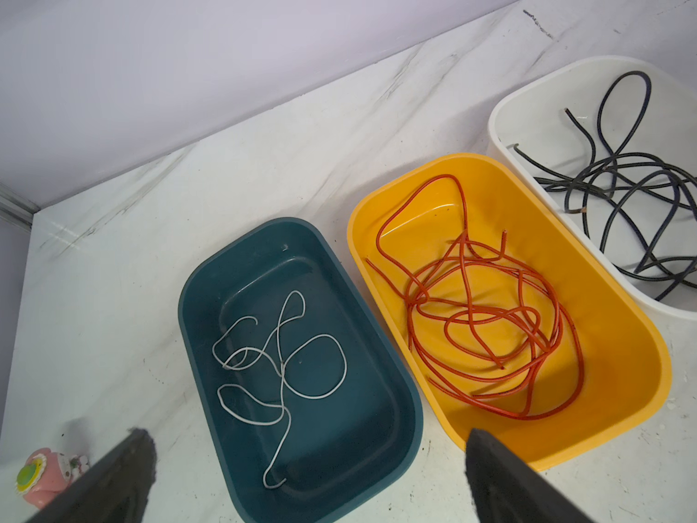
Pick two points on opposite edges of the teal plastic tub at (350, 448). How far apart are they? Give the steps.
True size ≈ 24.5 cm
Edges: (210, 258), (360, 503)
Apparent size = sqrt((360 - 210)^2 + (503 - 258)^2) = 287 px
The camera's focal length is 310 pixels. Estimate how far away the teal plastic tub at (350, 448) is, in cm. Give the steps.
Depth = focal length * true size / apparent size = 310 * 24.5 / 287 = 26.5 cm
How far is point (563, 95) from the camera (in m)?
0.338
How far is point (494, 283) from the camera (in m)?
0.314
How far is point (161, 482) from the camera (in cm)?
31.9
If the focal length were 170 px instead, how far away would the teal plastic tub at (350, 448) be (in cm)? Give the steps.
Depth = focal length * true size / apparent size = 170 * 24.5 / 287 = 14.5 cm
